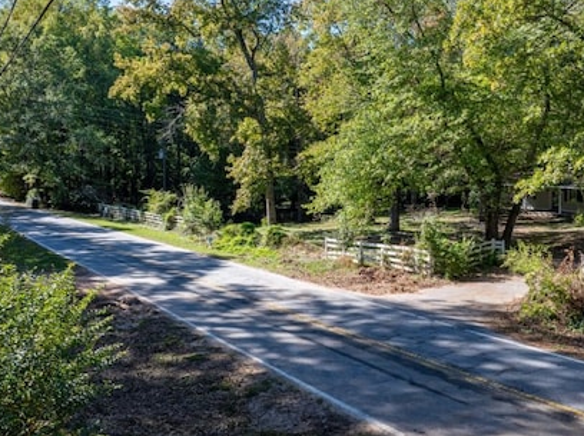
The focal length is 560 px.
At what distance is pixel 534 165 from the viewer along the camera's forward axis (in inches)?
718

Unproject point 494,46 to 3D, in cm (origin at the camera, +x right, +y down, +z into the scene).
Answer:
(585, -496, 1553)

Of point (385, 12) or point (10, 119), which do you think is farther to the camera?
point (10, 119)

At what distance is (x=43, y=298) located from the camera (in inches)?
208

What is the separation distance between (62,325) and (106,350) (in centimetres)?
50

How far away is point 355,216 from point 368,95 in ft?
18.2

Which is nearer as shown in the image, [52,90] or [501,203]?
[501,203]

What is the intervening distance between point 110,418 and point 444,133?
43.9ft

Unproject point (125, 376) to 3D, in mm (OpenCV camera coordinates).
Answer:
(-2569, 2459, 9238)

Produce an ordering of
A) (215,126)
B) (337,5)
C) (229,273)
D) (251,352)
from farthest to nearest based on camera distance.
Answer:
(215,126) > (337,5) > (229,273) > (251,352)

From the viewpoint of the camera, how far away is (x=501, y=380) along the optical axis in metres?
8.42

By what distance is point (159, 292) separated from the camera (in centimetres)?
1560

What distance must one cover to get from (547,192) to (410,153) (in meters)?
20.9

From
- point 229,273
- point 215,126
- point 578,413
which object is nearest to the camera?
point 578,413

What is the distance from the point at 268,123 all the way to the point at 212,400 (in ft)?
77.3

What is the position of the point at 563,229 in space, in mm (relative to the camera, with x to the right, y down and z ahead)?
(13577, 580, 27115)

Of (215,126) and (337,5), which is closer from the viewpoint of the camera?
(337,5)

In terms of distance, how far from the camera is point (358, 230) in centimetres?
1971

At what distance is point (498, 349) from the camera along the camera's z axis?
9.96m

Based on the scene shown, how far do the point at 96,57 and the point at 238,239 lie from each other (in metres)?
32.2

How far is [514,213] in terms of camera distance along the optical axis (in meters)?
19.7

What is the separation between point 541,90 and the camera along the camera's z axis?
16.5 m

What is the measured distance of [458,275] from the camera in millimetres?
16281
